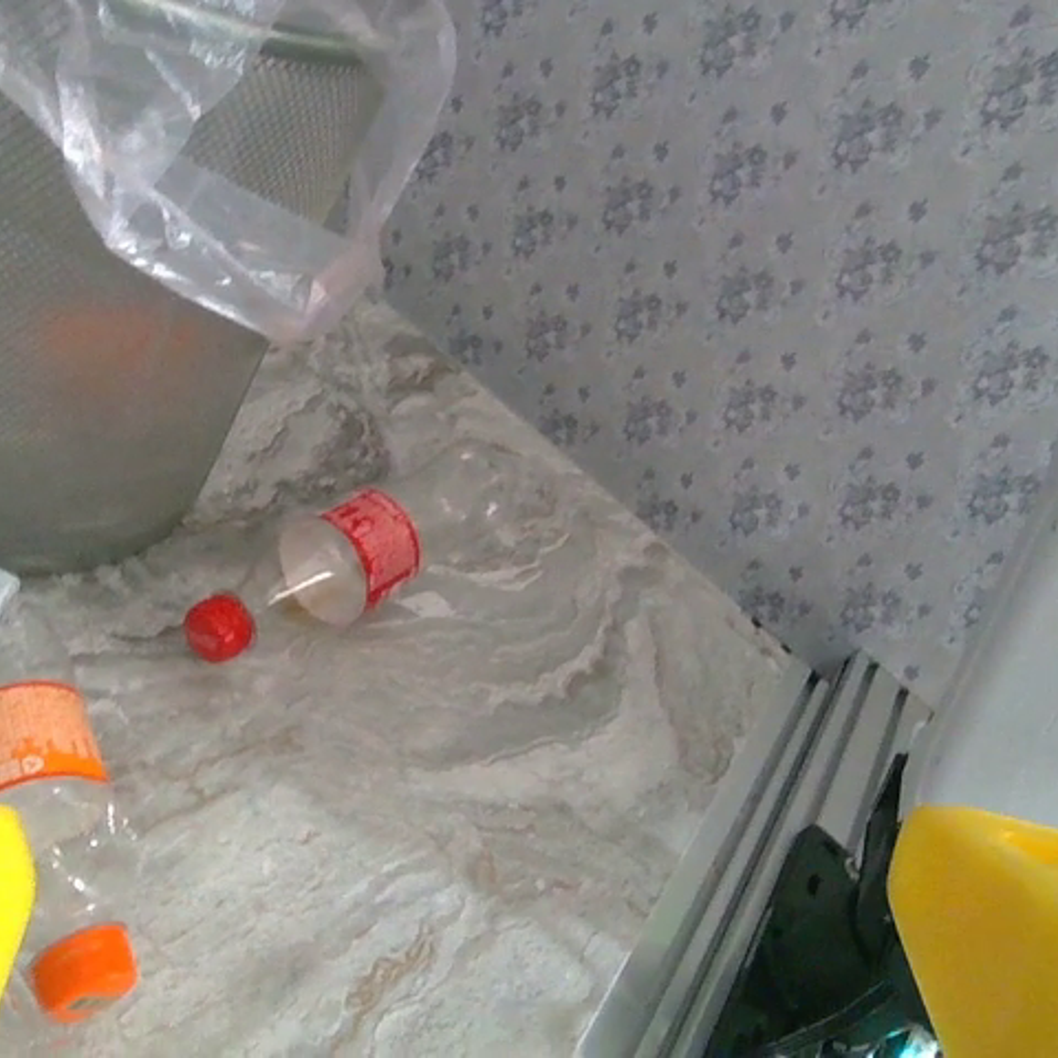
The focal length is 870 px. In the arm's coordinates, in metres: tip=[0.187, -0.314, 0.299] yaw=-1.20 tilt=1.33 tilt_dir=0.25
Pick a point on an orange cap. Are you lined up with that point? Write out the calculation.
Orange cap: at (87, 970)
Spot straight below the gripper: below the image
Gap right in the image ≈ -0.025 m
Gap up in the image ≈ 0.066 m
Image right, in the arm's axes = (cos(yaw), sin(yaw)) = (cos(-1.20), sin(-1.20)) = (0.362, -0.932)
Image up, in the arm's axes = (-sin(yaw), cos(yaw)) = (0.932, 0.362)
Move = gap right × image right + gap up × image up = -0.025 × (0.362, -0.932) + 0.066 × (0.932, 0.362) = (0.052, 0.047) m
Goal = tip + move = (0.187, -0.314) + (0.052, 0.047) = (0.239, -0.267) m
Length of the move = √(0.052² + 0.047²) = 0.070 m
Lined up (within 0.02 m)? 0.070 ≥ 0.02, so no
